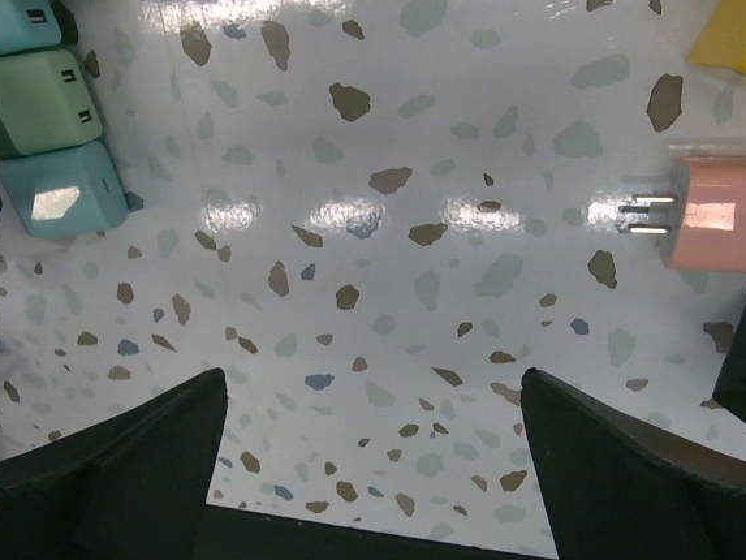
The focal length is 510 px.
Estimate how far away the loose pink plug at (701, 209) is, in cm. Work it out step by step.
True span ≈ 4.2 cm
Edges: (701, 158), (701, 270)
Apparent span = 270 − 158 = 112 px
Depth = focal length × true span ÷ apparent span = 510 × 4.2 ÷ 112 = 19.1 cm
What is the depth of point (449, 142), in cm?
22.5
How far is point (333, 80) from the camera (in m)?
0.225
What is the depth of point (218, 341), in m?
0.314
